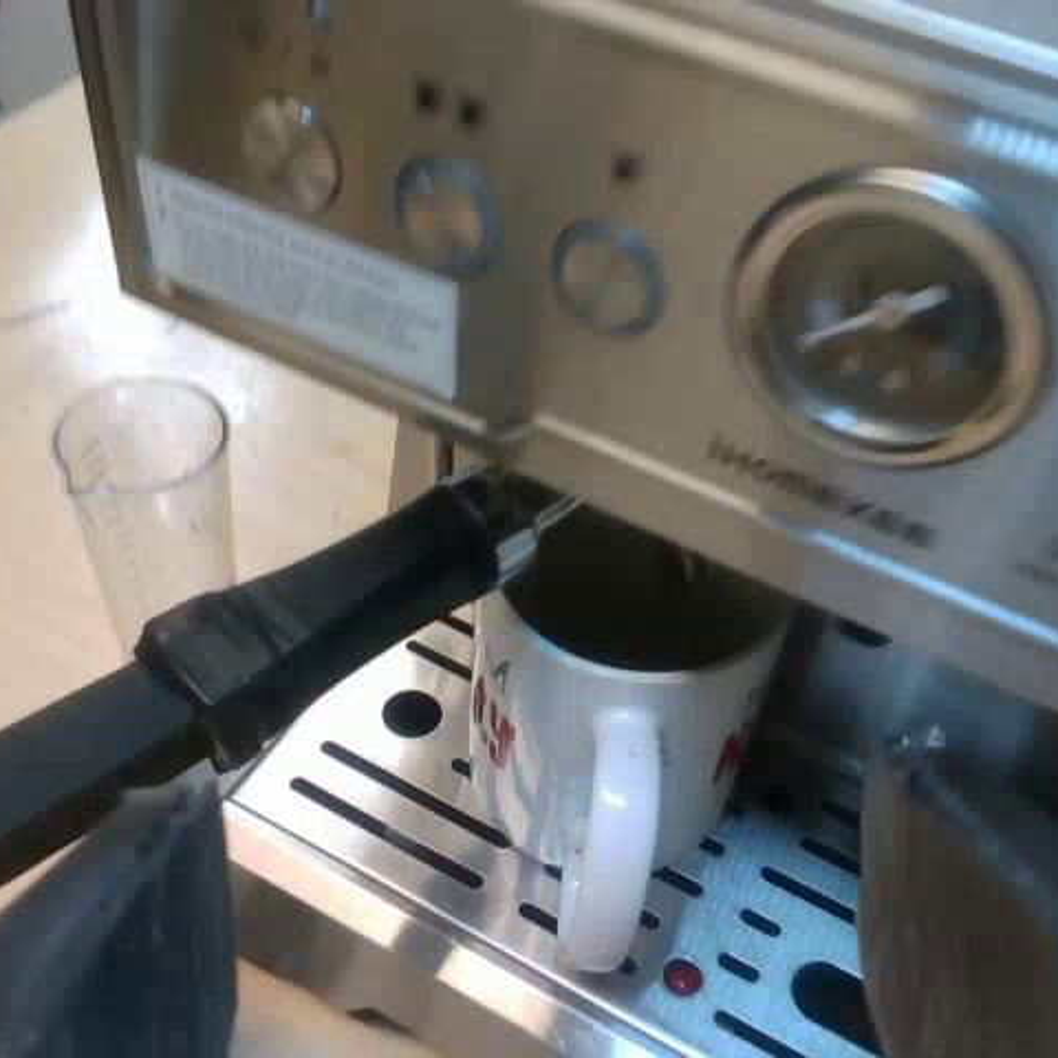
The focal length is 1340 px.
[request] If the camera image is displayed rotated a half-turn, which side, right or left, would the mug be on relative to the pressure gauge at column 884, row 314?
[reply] right
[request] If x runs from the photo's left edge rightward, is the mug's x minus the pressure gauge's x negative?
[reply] yes
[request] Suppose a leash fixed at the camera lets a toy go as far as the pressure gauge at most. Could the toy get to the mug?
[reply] no
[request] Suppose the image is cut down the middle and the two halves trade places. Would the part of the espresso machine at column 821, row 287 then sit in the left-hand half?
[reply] yes
